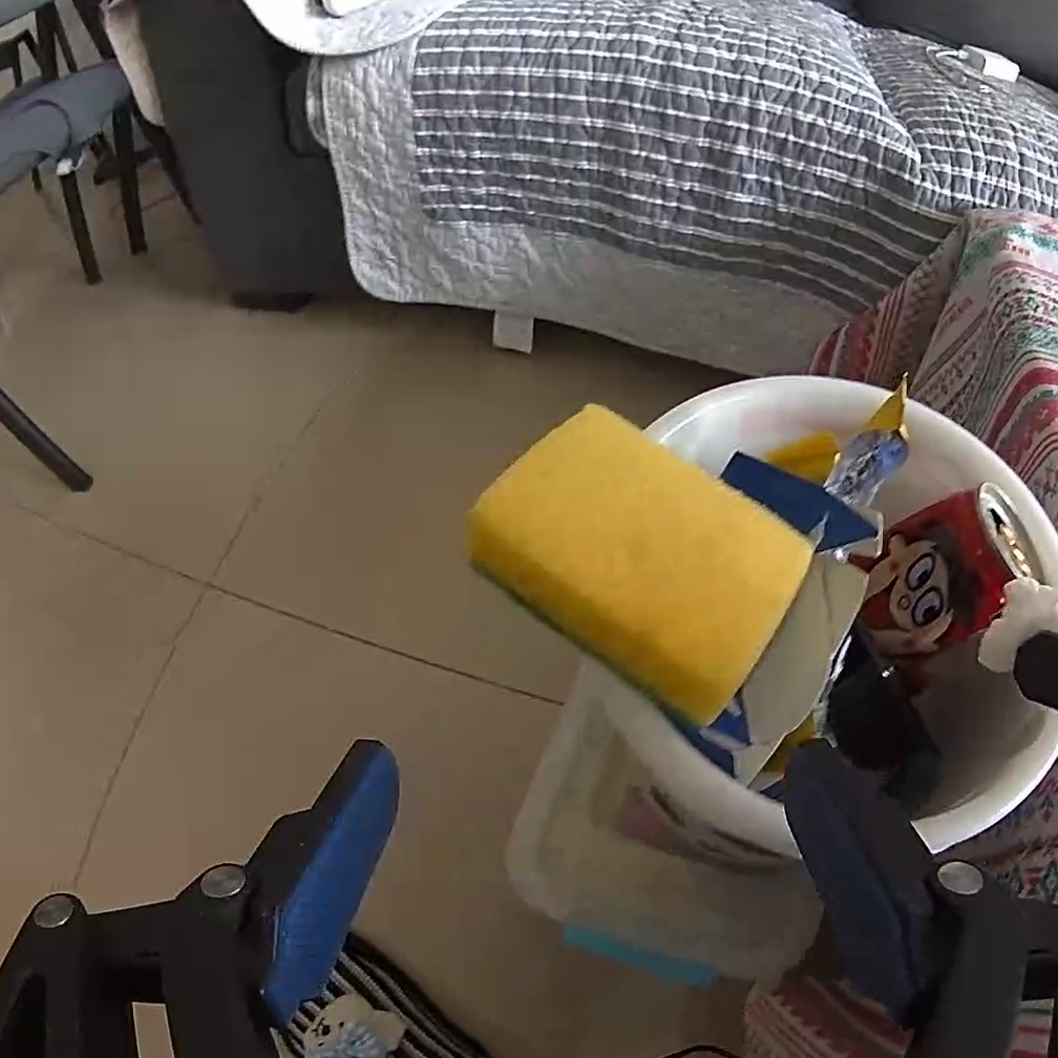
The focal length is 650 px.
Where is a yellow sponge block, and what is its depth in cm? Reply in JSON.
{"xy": [616, 540], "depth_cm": 16.4}
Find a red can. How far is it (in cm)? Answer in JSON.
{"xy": [943, 568], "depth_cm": 20.1}
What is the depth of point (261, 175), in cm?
52.7
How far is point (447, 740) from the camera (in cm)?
47.0
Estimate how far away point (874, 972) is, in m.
0.066
